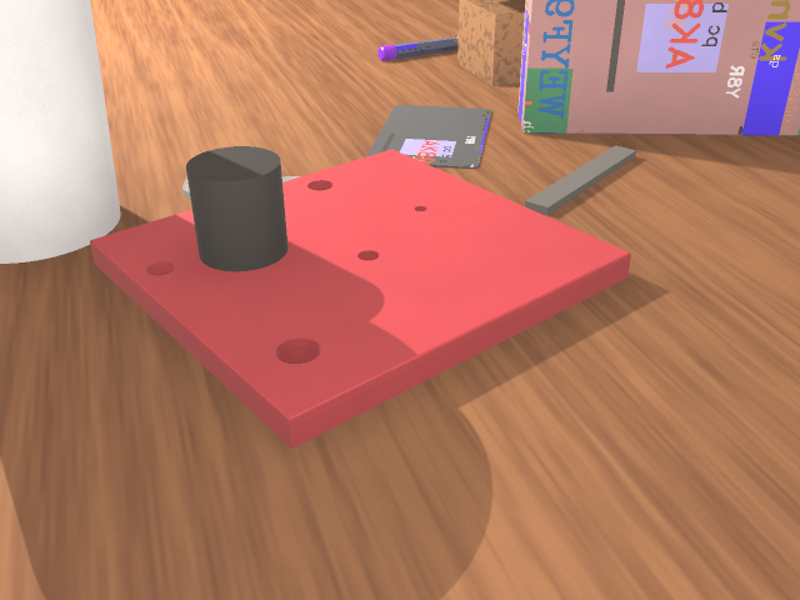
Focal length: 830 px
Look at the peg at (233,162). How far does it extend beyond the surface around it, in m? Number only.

0.03

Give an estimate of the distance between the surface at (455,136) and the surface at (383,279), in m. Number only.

0.17

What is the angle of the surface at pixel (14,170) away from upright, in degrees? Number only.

3

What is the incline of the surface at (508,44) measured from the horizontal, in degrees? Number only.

90

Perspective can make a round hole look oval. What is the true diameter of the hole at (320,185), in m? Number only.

0.01

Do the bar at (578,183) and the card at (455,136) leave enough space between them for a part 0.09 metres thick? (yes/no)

no

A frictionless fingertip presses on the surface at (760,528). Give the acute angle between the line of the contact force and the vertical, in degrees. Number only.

0

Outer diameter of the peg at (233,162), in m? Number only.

0.03

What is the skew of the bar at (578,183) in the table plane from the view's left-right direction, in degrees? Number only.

51

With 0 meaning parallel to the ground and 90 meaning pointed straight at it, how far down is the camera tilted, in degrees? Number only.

31

